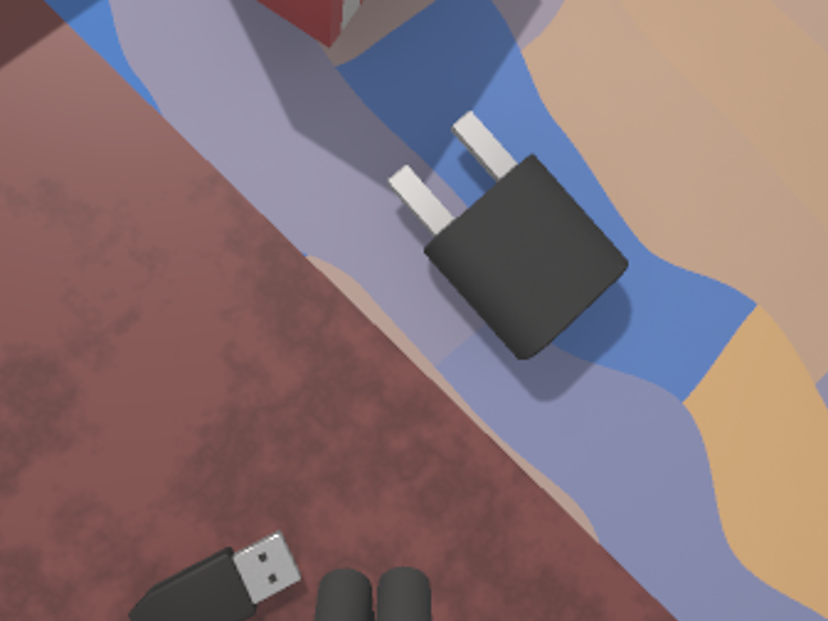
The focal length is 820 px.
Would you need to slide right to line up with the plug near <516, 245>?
Yes.

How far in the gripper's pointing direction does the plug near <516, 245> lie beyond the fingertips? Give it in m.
0.103

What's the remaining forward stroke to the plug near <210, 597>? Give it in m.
0.059

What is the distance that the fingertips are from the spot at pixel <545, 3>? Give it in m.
0.172

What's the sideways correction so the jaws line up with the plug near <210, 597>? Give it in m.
0.044 to the left

